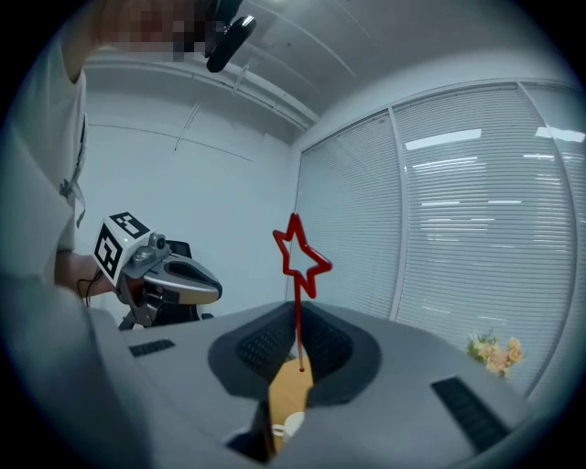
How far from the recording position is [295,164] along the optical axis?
5.254 ft

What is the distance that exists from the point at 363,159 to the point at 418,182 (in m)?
0.450

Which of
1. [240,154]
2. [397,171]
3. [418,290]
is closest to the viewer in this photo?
[418,290]

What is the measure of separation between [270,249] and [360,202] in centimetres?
107.9

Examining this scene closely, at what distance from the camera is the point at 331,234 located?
110.8 cm

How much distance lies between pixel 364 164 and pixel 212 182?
1377mm

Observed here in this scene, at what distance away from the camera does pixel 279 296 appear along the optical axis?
1.644 metres

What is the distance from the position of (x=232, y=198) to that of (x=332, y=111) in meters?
1.441

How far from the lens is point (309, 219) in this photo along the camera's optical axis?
132.5 cm

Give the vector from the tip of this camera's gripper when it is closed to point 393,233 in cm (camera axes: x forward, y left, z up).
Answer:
(63.3, -60.9, 5.5)

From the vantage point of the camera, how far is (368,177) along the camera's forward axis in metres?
0.891

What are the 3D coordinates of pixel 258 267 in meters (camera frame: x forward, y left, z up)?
(1.496, 0.402, -0.377)

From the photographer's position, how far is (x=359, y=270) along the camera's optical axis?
88.9cm

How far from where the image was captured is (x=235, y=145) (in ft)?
4.354

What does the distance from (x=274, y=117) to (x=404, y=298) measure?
7.878 feet

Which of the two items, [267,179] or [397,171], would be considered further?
[267,179]

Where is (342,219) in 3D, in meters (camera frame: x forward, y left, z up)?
(1.037, -0.376, 0.109)

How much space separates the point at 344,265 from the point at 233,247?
3.480 ft

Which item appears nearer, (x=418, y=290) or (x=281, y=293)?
(x=418, y=290)

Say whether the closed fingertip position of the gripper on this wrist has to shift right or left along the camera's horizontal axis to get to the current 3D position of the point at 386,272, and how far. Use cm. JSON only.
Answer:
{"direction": "right", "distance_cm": 57.6}

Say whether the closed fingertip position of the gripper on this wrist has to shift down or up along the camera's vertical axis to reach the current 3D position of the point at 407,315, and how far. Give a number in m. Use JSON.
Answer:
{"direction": "down", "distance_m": 0.419}

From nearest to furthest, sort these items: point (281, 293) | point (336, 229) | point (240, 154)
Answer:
point (336, 229), point (240, 154), point (281, 293)

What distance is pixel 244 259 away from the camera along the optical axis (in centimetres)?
141.0

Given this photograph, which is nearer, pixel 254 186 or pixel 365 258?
pixel 365 258

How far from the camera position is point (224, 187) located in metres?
1.285

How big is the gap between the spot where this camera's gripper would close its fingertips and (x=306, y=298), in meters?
1.280

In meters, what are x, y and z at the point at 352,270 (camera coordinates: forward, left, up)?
(0.927, -0.418, -0.267)
